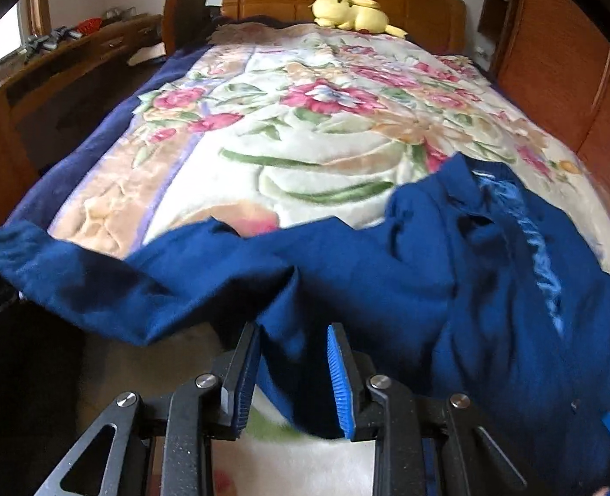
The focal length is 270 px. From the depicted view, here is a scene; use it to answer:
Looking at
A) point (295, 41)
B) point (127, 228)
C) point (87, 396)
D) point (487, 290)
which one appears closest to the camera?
point (87, 396)

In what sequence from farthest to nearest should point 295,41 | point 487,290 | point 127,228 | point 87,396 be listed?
point 295,41, point 127,228, point 487,290, point 87,396

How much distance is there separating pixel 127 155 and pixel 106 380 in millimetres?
301

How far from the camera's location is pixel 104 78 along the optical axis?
2.517 ft

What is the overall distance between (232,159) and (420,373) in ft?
0.94

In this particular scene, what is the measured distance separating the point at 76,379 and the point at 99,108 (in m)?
0.96

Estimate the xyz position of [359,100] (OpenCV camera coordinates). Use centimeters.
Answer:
(10.7, -28.7, 45.8)

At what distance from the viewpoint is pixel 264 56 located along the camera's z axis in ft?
2.18

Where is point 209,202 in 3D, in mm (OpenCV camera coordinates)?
(-93, -45, 249)

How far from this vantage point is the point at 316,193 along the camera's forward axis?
0.871 ft

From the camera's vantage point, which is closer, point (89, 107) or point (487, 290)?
point (487, 290)

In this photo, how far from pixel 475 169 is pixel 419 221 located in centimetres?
21.6

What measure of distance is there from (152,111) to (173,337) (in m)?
0.43

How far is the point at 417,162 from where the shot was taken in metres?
0.33

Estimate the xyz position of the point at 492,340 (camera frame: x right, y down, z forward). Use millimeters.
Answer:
(146, 68, 163)

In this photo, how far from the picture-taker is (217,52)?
0.68 m

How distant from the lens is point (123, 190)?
257mm

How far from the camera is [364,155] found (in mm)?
325

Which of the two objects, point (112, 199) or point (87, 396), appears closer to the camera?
point (87, 396)

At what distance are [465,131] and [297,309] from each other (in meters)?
0.53

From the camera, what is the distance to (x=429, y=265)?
184 millimetres

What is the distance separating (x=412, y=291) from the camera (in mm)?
169

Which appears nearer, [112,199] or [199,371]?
[199,371]
